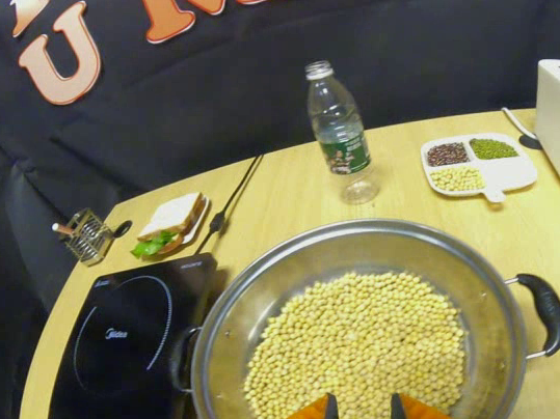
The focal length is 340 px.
### Point to a plastic bottle, then give the depth in centimetres.
(338, 130), 38.8cm

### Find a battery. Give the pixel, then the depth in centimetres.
I can't answer that: there isn't a battery in the photo.

### How far into the scene is the steel pot at (489, 311), counting from the camera? Tell me briefly.
Its depth is about 20.5cm.

### Please report the distance between the lens and point (256, 156). Tell me briefly.
77.4cm from the camera.

### Looking at this photo, what's the depth of the black induction cooktop? Tell me briefly.
32.4cm or so.

### Any plate in view?
yep

